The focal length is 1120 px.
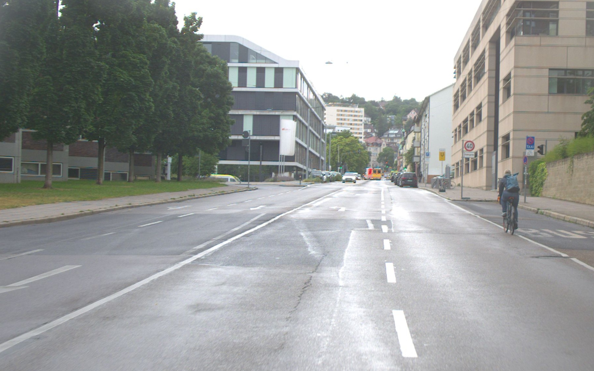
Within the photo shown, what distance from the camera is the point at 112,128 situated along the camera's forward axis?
67.2m

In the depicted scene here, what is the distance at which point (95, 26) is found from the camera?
5715 centimetres

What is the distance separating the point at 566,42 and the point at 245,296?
64809 millimetres

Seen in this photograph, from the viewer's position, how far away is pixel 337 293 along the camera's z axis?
1354cm

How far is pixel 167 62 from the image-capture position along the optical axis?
77189 mm

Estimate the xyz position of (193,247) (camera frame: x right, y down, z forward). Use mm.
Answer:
(-1968, 1160, 21185)

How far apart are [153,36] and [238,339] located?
6036cm

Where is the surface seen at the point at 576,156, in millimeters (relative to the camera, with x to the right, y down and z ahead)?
(14325, -1452, 57124)

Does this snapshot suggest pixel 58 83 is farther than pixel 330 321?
Yes

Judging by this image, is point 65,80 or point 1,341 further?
point 65,80

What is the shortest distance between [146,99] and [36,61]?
1998 cm

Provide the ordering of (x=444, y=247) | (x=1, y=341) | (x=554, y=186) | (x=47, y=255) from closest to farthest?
1. (x=1, y=341)
2. (x=47, y=255)
3. (x=444, y=247)
4. (x=554, y=186)

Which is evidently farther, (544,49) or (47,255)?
(544,49)

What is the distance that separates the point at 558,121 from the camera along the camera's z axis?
244 ft

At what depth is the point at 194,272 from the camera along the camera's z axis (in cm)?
1606

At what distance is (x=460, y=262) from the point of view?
736 inches

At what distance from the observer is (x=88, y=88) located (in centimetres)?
5692

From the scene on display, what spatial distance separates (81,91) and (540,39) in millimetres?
33102

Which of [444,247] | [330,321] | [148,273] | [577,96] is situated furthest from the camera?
[577,96]

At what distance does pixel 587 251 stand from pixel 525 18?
2212 inches

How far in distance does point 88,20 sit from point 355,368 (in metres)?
50.6

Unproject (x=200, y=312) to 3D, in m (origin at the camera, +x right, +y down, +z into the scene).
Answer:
(-1.02, 1.34, 11.90)

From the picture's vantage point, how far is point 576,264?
18.8 meters
